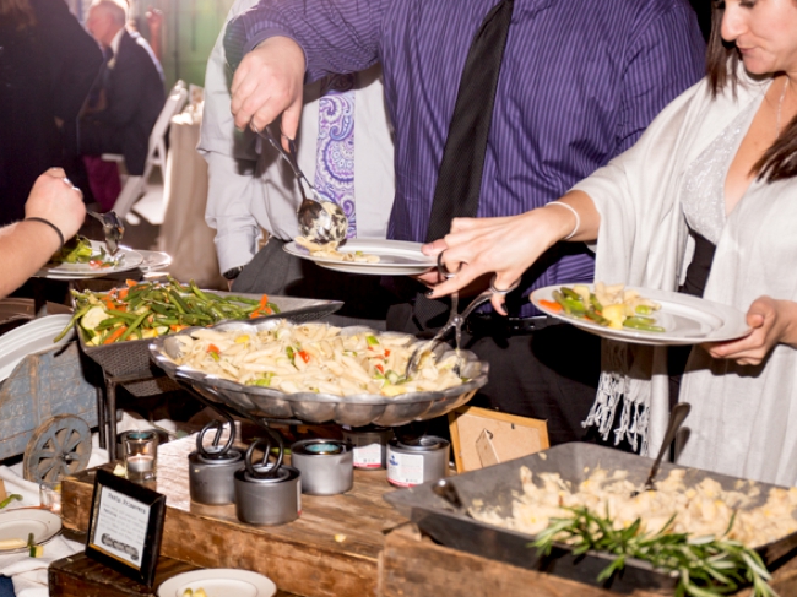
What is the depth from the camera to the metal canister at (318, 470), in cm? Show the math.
Edge pixels: (291, 463), (353, 463)
Actual size across the line of sight ≈ 10.1 cm
Size in pixels = 353 - 291 = 62 px
Focal length ≈ 1050 px
Depth = focal length * actual size / size in pixels = 1050 * 10.1 / 62 = 171.0 cm
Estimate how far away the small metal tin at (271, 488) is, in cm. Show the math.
Edge pixels: (265, 439), (265, 525)
Actual size across the line of sight ≈ 13.1 cm
Size in pixels = 525 - 439 = 86 px
Depth = focal length * actual size / size in pixels = 1050 * 13.1 / 86 = 159.9 cm
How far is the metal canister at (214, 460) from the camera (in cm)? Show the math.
Edge pixels: (214, 420), (217, 505)
Actual size across the line of sight ≈ 13.7 cm
Size in pixels = sqrt((217 - 214)^2 + (505 - 420)^2) = 85 px
Depth = focal length * actual size / size in pixels = 1050 * 13.7 / 85 = 169.2 cm
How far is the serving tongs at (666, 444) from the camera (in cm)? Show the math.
Edge pixels: (685, 402), (644, 489)
Actual size across the line of sight ≈ 12.3 cm
Size in pixels = sqrt((685 - 644)^2 + (489 - 402)^2) = 96 px
Depth = focal length * actual size / size in pixels = 1050 * 12.3 / 96 = 134.5 cm
